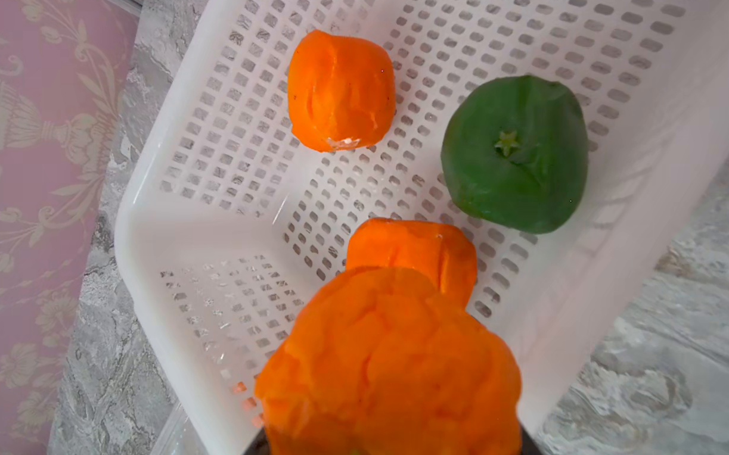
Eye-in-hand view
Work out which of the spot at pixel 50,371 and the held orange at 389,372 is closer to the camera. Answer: The held orange at 389,372 is closer.
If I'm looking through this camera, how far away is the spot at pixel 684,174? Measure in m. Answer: Somewhere near 0.110 metres.
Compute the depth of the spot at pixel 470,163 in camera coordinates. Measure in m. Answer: Roughly 0.194 metres.
